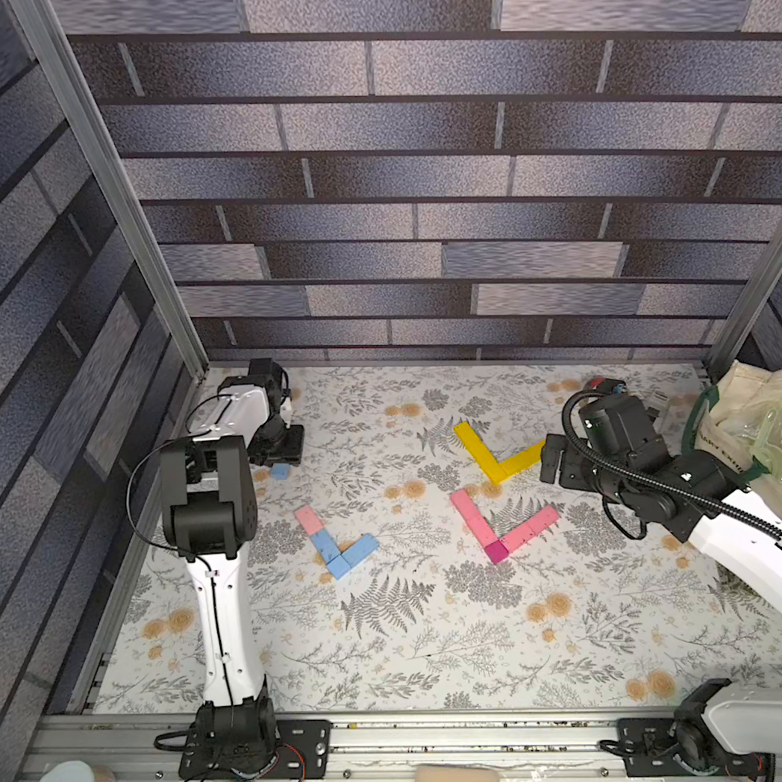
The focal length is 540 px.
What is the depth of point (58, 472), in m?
0.80
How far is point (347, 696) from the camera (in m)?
0.80
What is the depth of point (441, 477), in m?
1.05
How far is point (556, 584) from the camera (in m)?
0.91
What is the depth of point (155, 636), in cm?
85.7
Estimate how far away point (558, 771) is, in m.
0.74
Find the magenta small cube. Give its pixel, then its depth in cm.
(497, 551), 94.3 cm
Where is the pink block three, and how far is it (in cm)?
(480, 526), 97.2 cm
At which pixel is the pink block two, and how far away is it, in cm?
(518, 536), 95.8 cm
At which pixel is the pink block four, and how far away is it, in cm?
(307, 517), 98.6 cm
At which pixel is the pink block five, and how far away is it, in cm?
(466, 507), 100.2 cm
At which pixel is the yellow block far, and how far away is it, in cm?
(470, 439), 110.2 cm
